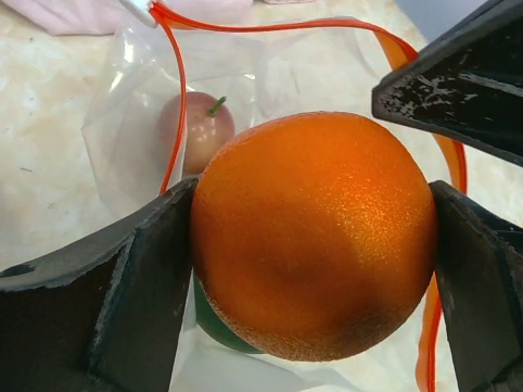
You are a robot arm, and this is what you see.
the orange fruit span across (inches)	2.6
